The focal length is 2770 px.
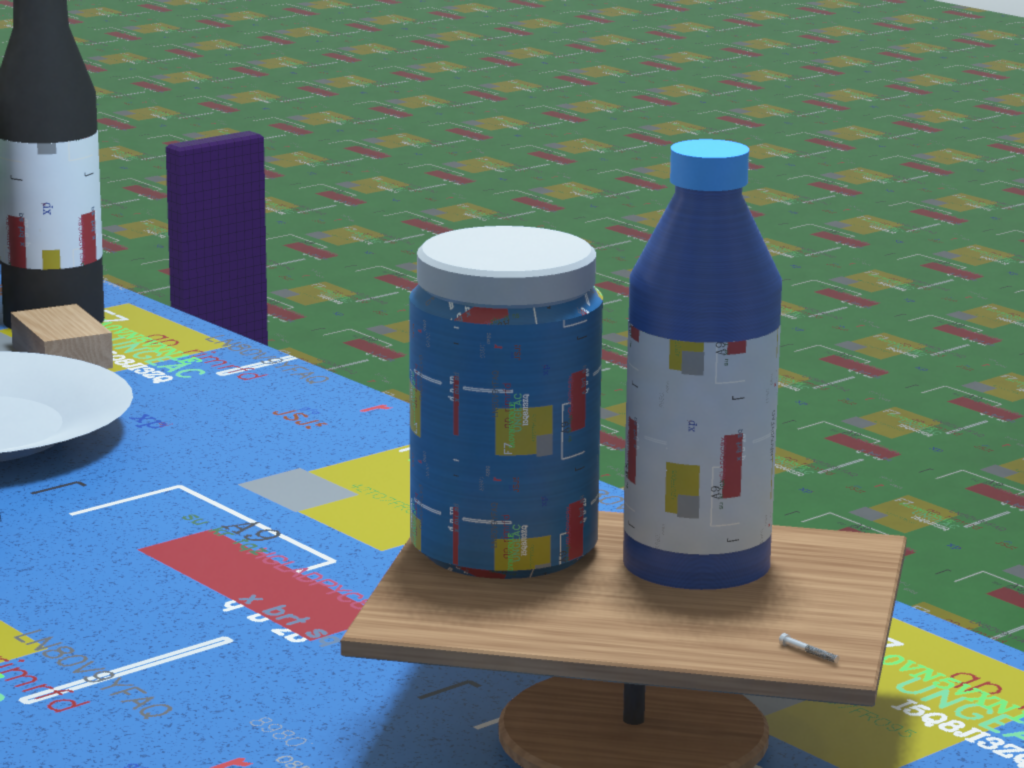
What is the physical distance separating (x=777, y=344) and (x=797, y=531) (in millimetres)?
107

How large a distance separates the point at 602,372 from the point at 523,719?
2.804m

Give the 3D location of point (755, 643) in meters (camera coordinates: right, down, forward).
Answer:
(0.091, 0.097, 1.039)

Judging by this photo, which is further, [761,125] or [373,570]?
[761,125]

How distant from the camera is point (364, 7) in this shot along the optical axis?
6.548 metres

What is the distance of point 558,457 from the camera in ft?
3.550

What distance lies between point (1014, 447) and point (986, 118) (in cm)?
197.3

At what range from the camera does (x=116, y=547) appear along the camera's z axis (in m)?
1.307

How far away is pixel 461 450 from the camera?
3.539ft

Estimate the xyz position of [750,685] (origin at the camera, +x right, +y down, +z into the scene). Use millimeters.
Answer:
(87, 110, 1012)

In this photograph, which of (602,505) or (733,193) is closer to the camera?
(733,193)

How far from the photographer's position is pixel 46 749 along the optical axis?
1.100m

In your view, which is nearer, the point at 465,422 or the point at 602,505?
the point at 465,422

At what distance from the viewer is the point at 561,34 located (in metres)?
6.257

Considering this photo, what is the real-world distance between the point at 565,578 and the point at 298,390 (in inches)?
18.16

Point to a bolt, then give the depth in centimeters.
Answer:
(807, 648), 102.8 centimeters

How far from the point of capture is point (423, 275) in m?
1.078

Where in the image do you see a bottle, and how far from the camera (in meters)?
[702,382], 1.062 meters

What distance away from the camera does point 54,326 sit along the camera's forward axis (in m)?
1.571
